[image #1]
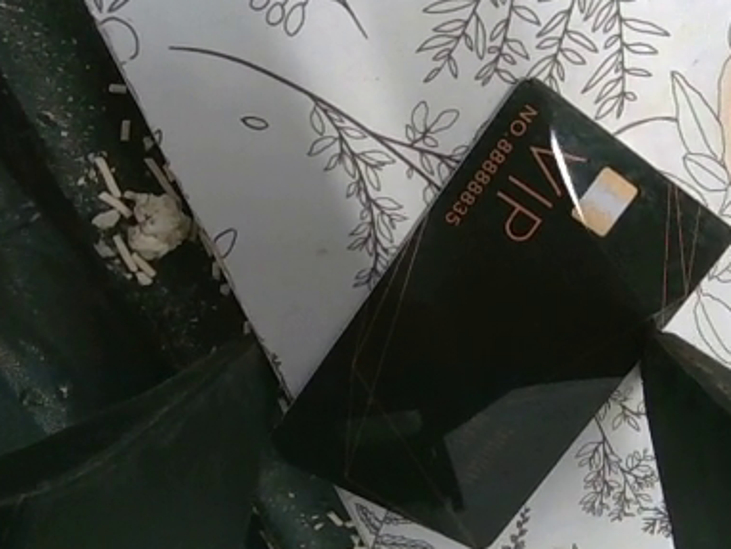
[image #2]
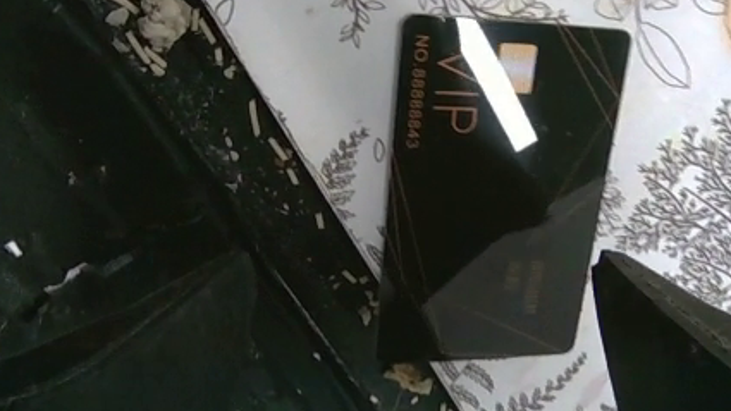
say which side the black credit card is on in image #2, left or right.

Right

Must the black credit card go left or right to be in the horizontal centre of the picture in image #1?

Left

